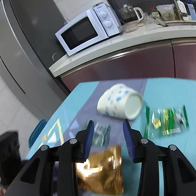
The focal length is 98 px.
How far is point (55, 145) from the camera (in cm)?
22.5
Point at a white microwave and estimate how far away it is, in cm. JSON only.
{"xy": [87, 30], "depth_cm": 54.2}
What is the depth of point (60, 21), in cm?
67.7
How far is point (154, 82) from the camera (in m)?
0.226
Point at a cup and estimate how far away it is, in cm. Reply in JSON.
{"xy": [119, 103], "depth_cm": 17.4}
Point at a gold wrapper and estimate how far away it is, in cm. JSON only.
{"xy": [102, 168], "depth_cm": 11.4}
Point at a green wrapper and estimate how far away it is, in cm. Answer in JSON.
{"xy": [167, 120], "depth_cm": 13.7}
